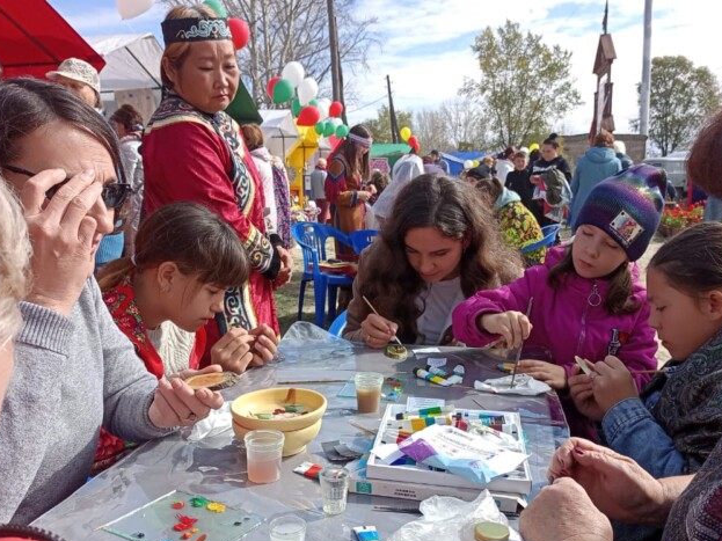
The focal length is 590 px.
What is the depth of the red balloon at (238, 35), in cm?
553.9
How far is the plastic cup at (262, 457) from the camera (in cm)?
147.1
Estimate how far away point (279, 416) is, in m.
1.759
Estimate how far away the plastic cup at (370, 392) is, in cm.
193.0
